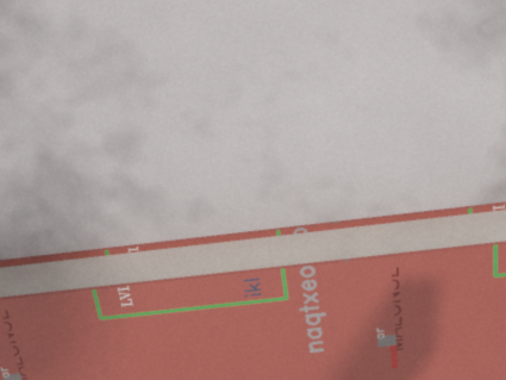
Along the tool axis, the spot at (107,280) sits beyond the tool tip by 3.2 cm.
In this image, the spot at (107,280) sits on the gripper's left.
The forward distance from the fingertips along the gripper's pointing direction to the spot at (483,163) is 4.5 cm.
The left-right offset of the spot at (483,163) with respect to the end effector is 5.8 cm to the right.
